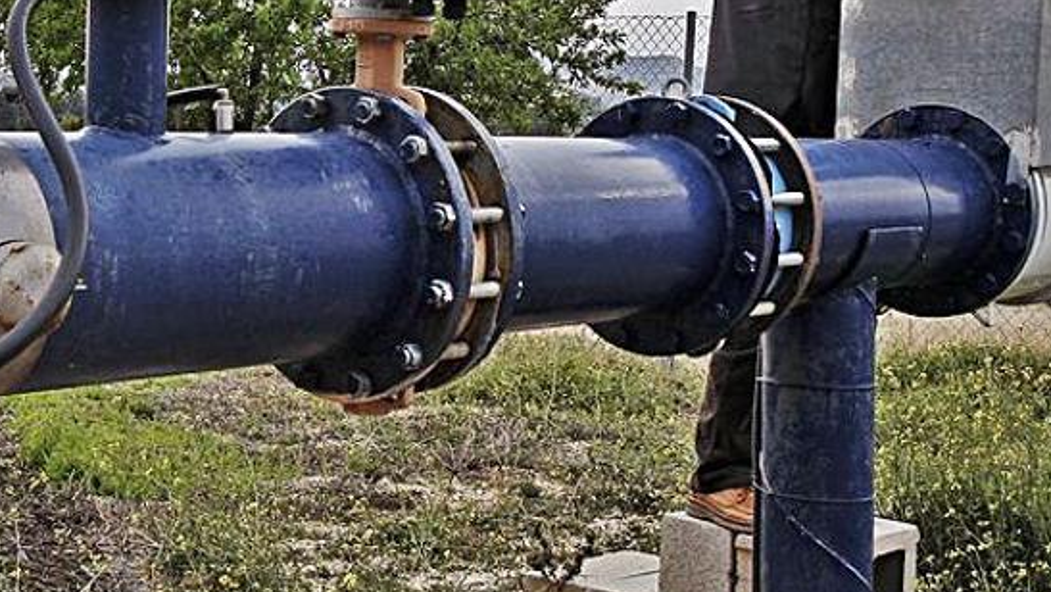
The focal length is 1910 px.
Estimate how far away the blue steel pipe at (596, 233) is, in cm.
261.5
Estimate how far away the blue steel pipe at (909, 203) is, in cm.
318.6
